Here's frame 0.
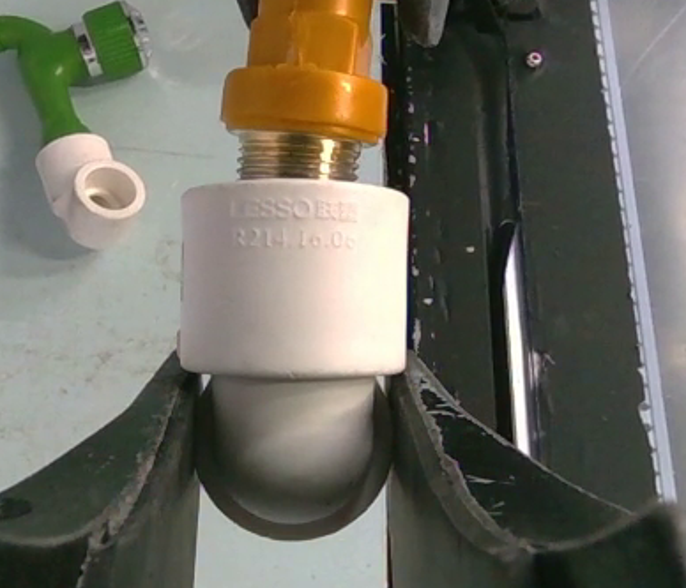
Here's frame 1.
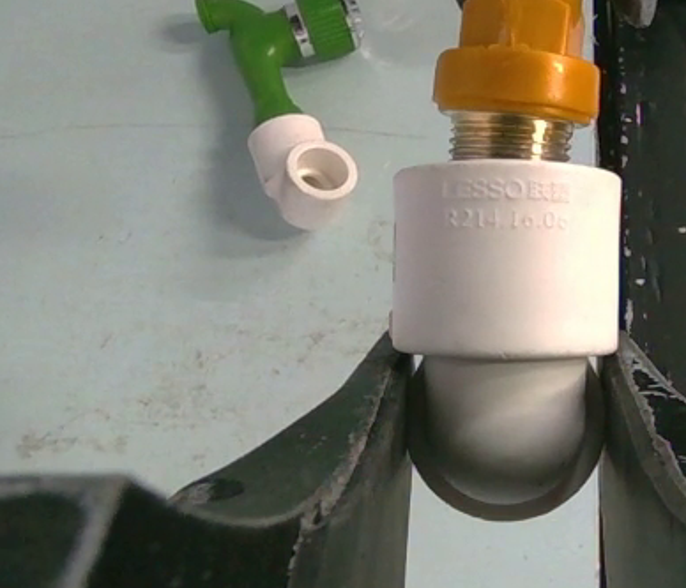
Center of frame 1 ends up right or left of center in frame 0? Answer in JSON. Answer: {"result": "left"}
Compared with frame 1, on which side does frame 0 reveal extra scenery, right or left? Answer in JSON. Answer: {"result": "right"}
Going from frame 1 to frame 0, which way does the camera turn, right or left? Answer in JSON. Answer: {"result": "right"}
